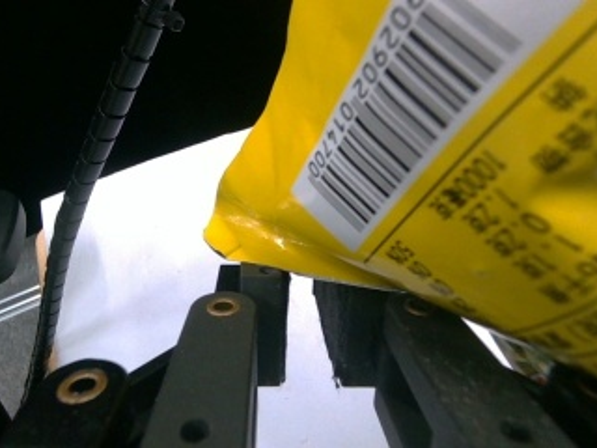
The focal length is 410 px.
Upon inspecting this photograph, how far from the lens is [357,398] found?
0.207m

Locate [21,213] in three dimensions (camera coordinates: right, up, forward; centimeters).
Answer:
(-18.0, 0.7, 24.9)

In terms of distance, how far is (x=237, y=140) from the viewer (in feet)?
1.248

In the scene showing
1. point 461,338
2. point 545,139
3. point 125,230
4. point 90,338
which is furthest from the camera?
point 125,230

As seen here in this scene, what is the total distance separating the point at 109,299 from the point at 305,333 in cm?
13.3

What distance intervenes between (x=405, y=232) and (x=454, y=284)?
23 mm

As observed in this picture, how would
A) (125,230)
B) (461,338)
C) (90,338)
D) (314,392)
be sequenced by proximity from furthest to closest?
(125,230) → (90,338) → (314,392) → (461,338)

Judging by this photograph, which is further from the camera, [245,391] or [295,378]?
[295,378]

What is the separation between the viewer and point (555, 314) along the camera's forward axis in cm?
6.8

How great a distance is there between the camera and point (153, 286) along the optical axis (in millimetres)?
266

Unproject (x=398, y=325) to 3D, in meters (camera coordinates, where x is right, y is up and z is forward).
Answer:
(0.017, -0.018, 0.072)

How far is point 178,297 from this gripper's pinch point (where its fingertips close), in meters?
0.170

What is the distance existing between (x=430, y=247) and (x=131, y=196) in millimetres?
319

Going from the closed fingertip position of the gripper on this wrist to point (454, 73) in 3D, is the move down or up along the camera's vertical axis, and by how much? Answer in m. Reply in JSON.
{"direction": "up", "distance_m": 0.023}

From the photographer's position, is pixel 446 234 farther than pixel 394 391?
No

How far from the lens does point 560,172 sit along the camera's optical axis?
56 millimetres

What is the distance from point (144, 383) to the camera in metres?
0.062

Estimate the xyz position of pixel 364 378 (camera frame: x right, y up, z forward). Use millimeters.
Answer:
(14, -32, 85)

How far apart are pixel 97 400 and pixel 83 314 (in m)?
0.233

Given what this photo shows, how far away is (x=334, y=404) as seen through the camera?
0.206 m

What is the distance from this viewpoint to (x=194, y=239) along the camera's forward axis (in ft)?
0.961

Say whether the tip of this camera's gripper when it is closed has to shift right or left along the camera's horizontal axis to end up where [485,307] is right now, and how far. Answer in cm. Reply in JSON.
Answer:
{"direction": "right", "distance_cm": 3.4}

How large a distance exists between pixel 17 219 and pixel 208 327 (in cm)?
24.1

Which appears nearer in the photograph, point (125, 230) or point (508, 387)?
point (508, 387)

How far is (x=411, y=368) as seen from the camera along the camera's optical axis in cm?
6.5

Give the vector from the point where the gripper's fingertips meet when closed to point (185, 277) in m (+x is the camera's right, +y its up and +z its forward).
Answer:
(-0.076, -0.030, 0.157)

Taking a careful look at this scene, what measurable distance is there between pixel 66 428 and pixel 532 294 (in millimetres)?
71
